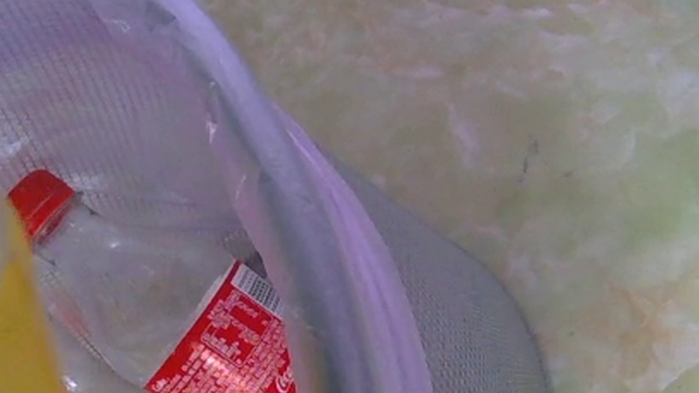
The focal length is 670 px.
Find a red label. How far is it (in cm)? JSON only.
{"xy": [224, 378], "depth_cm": 24.5}
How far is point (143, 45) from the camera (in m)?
0.11
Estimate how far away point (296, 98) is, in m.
0.43
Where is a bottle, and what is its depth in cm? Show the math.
Position in the image: (174, 314)
Endpoints: (117, 371), (207, 239)
Size in the image = √((207 − 117)² + (371 − 239)²) = 160 px
True size ≈ 6.4 cm
Distance from the camera = focal length × true size ÷ size in the image = 670 × 6.4 ÷ 160 = 26.8 cm
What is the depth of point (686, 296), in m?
0.32
